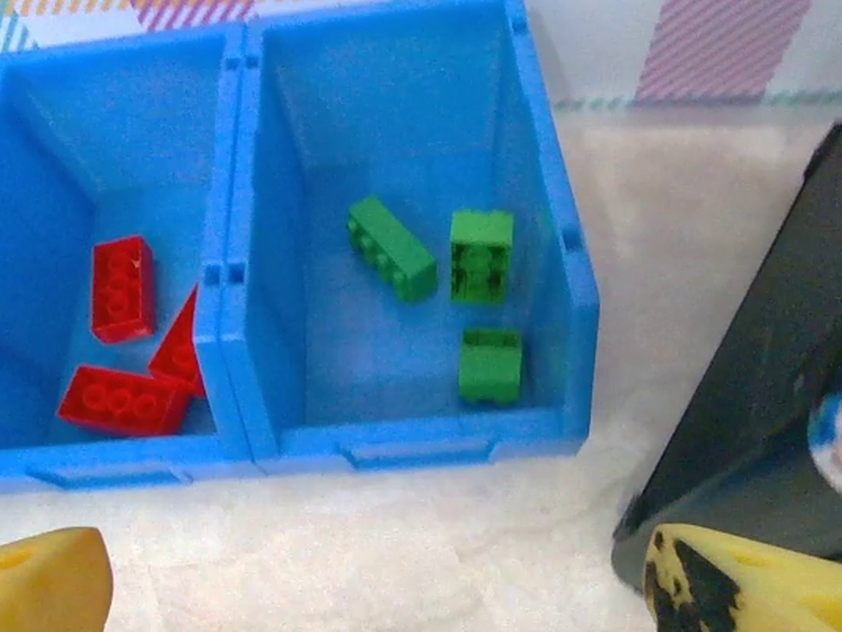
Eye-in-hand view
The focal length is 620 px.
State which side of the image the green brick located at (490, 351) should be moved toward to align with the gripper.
left
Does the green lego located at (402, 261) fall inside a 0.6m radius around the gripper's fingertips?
yes
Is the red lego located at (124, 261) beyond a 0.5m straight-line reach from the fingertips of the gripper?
no
